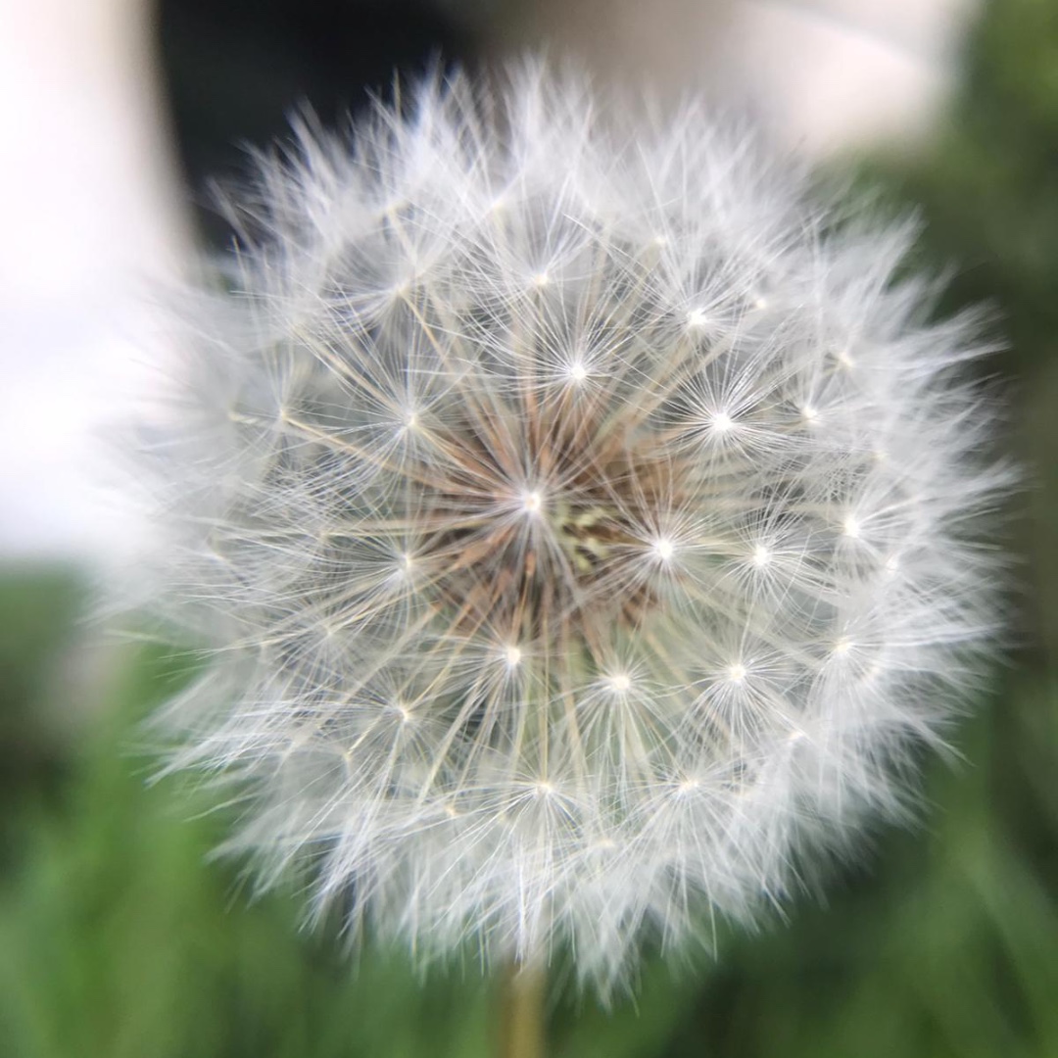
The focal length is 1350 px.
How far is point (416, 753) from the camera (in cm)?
6.4
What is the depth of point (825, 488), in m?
0.064
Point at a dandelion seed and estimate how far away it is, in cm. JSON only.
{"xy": [564, 525], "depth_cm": 6.2}
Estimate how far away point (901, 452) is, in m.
0.067
